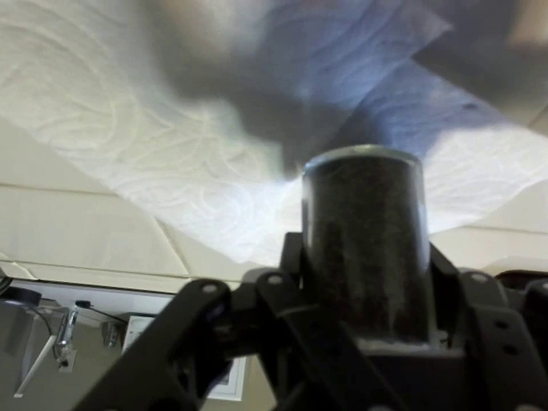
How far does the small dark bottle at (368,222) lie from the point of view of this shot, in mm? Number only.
127
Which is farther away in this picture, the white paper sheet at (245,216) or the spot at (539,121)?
white paper sheet at (245,216)
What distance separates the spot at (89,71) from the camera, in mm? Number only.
124
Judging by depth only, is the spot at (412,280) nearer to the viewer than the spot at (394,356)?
no
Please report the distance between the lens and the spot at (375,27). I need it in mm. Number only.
102
